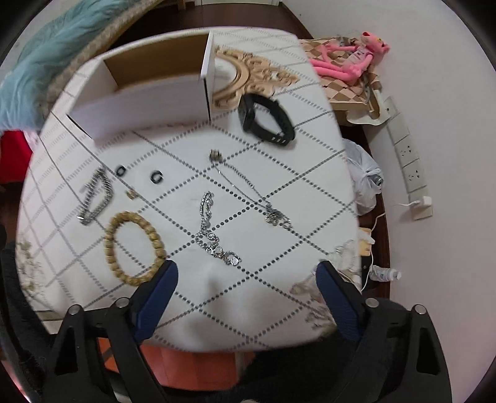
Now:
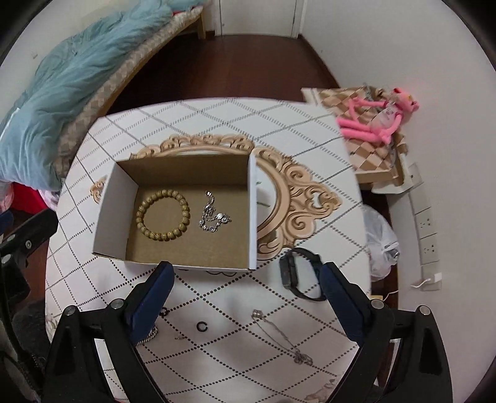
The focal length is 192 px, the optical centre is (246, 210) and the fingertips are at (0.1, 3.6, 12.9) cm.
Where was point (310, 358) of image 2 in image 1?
[286, 218]
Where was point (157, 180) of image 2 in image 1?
[133, 73]
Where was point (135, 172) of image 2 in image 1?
[115, 67]
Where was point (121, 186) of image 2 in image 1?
[103, 79]
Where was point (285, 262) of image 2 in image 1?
[242, 103]
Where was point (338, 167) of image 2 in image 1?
[296, 61]
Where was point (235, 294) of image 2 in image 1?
[194, 142]
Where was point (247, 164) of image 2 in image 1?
[207, 38]
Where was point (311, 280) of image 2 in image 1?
[274, 127]
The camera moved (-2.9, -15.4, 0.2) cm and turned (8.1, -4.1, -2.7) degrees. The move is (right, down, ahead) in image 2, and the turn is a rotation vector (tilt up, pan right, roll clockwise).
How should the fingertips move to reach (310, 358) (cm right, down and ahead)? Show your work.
In image 1: (286, 218)
Lens distortion: too large to triangulate
Depth ≈ 18.2 cm
Right of the camera ≈ 8.2 cm
Down from the camera ≈ 19.0 cm
From the fingertips = (right, down, depth) − fingertips = (8.2, 19.0, 18.2) − (0.1, 3.6, 12.9) = (8.1, 15.4, 5.3) cm
Is that point where the fingertips would close? no
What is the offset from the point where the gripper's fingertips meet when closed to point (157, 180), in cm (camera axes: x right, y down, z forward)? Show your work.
In image 1: (133, 73)
Lens distortion: too large to triangulate
Depth ≈ 24.5 cm
Right of the camera ≈ -12.4 cm
Down from the camera ≈ -4.3 cm
From the fingertips = (right, down, depth) − fingertips = (-12.4, -4.3, 24.5) − (0.1, 3.6, 12.9) = (-12.5, -7.9, 11.6) cm
Is that point where the fingertips would close? no
